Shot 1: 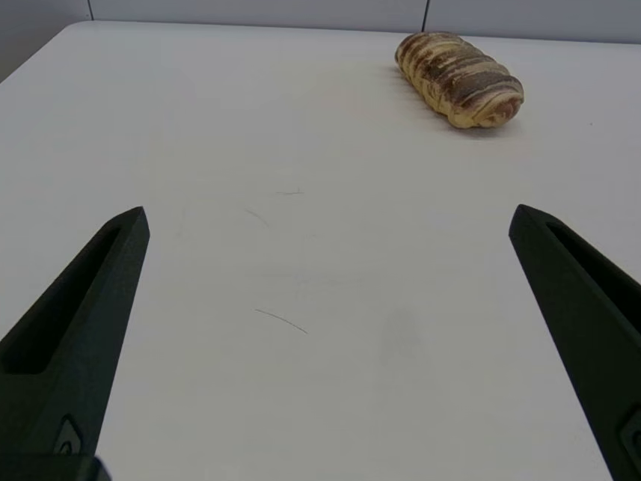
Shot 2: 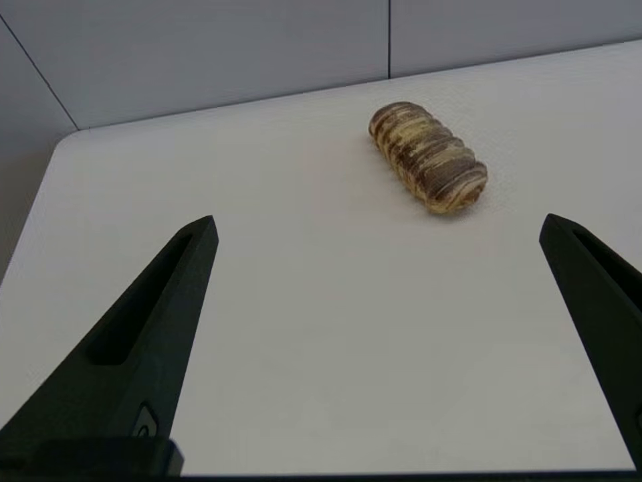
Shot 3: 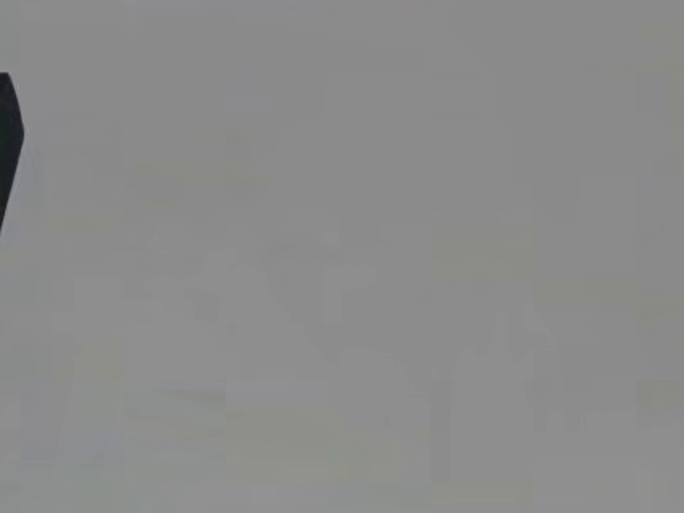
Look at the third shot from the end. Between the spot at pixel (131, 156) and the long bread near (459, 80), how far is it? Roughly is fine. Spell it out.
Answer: twenty-seven centimetres
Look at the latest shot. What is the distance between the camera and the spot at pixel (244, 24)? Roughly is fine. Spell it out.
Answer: forty-one centimetres
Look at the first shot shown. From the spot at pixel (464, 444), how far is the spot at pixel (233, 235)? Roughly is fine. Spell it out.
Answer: seventeen centimetres
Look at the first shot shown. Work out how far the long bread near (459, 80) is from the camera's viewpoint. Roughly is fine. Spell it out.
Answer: forty-one centimetres
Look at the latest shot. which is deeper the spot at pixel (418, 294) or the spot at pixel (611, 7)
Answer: the spot at pixel (611, 7)
